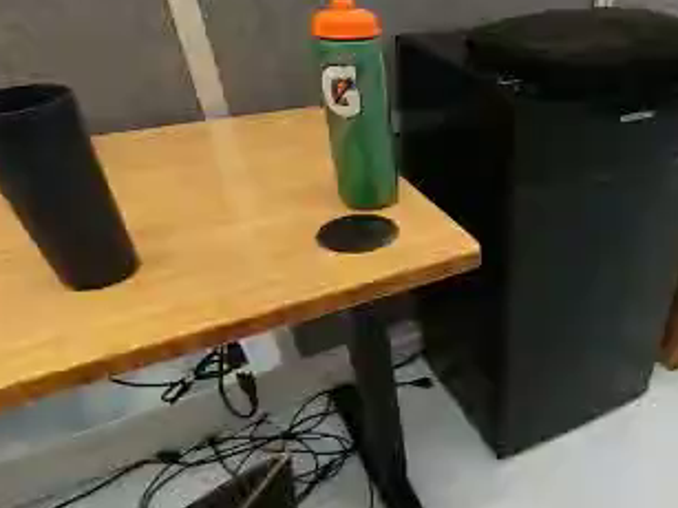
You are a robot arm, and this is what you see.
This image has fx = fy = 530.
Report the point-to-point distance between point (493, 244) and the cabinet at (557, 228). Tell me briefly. About 4.2 in, straight-line.
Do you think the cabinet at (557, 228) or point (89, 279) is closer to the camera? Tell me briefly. Point (89, 279), it seems.
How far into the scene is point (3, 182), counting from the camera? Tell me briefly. 20.4 in.
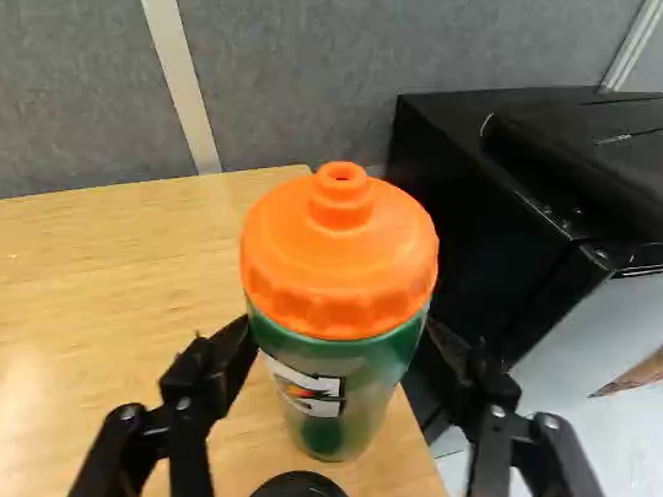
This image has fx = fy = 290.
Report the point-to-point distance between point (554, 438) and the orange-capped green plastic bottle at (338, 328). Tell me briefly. About 3.7 in, straight-line.
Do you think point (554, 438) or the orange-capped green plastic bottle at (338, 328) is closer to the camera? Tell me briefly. The orange-capped green plastic bottle at (338, 328), it seems.
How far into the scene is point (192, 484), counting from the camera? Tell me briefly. 3.3 in.
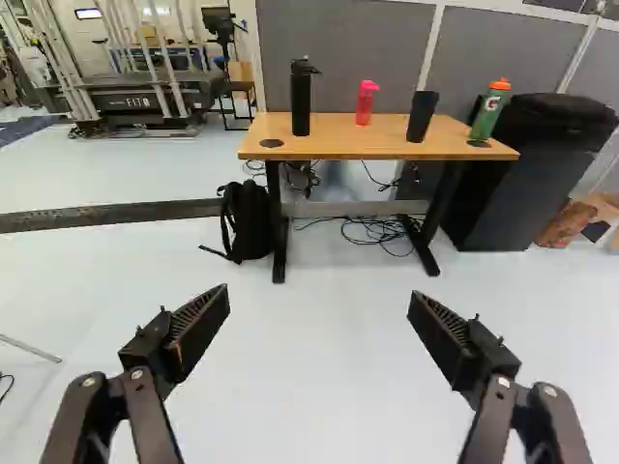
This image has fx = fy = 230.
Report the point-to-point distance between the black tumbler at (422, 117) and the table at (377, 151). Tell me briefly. About 7.9 in, straight-line.
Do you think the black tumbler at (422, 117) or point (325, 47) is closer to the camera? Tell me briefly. The black tumbler at (422, 117), it seems.
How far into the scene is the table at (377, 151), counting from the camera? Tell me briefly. 31.5 in.
